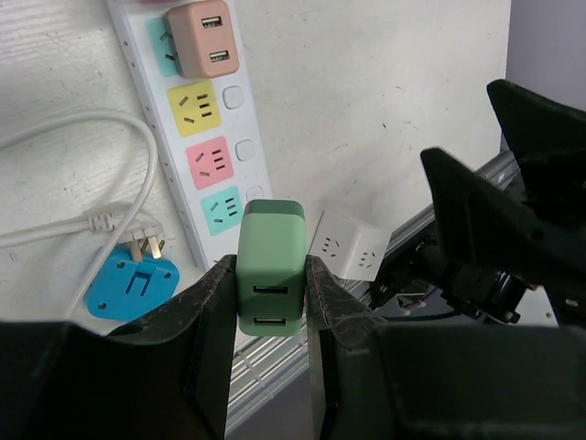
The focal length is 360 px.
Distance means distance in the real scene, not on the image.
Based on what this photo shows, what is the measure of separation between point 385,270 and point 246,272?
0.424m

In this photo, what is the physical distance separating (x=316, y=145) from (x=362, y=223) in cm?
9.5

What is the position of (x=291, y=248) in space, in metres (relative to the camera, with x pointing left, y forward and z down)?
(-0.002, 0.136, 0.010)

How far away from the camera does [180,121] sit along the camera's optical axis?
0.254 m

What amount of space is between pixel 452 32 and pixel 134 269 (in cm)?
45.3

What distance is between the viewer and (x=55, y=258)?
0.262 m

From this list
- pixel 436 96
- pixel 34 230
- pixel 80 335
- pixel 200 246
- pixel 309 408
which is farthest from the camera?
pixel 436 96

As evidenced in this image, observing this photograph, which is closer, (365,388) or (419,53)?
(365,388)

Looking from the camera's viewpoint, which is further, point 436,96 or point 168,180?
point 436,96

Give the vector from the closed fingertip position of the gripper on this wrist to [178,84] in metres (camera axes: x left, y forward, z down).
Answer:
(0.069, 0.096, -0.112)

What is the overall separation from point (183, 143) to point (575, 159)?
28.1 cm

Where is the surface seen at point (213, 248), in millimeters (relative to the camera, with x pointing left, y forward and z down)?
(61, 304, 21)

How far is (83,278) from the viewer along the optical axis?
0.275 metres

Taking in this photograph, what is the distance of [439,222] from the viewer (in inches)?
9.74

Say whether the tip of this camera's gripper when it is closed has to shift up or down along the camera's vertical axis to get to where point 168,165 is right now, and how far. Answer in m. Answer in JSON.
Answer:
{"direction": "up", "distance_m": 0.060}

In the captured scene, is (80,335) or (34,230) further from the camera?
(34,230)

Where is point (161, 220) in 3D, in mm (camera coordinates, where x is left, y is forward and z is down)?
(104, 301, -3)

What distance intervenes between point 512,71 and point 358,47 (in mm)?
355

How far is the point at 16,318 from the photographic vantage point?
0.851 feet

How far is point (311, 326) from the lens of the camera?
7.7 cm

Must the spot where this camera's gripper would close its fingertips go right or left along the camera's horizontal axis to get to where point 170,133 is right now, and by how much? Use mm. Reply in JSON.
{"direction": "left", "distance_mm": 76}

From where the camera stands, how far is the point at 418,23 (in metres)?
0.402

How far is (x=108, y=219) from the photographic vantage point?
0.866ft

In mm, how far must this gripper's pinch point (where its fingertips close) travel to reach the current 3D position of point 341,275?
235

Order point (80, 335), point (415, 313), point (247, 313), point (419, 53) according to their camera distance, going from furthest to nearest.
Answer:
point (415, 313) > point (419, 53) > point (247, 313) > point (80, 335)

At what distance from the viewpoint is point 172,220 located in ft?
1.006
